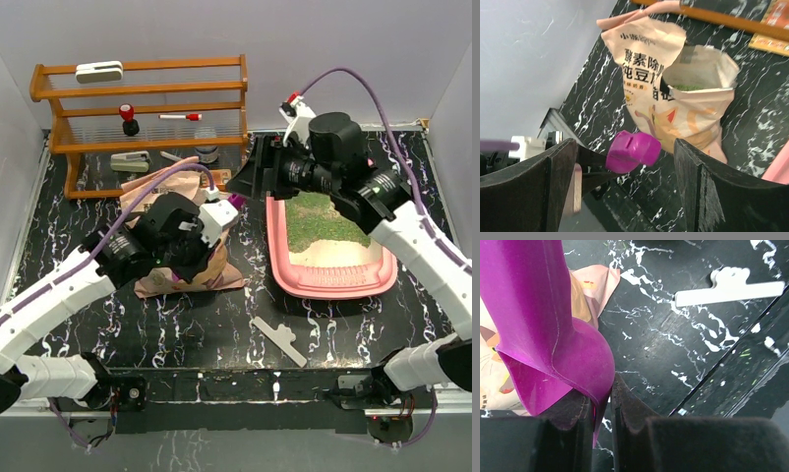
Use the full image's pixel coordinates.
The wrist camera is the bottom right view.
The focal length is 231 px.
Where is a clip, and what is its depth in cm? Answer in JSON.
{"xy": [730, 291], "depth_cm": 31.7}
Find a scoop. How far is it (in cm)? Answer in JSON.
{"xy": [529, 297], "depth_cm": 6.0}
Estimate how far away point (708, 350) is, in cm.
34.1
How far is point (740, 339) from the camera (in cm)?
33.8
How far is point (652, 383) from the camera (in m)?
0.35
